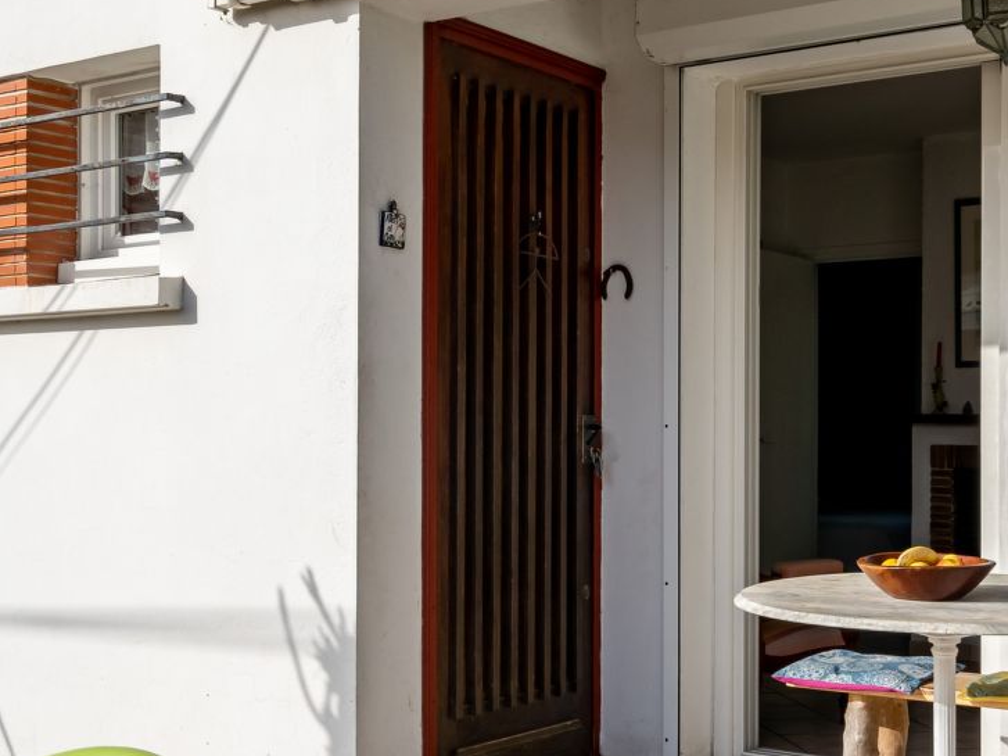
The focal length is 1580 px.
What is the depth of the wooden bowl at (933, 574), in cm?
335.5
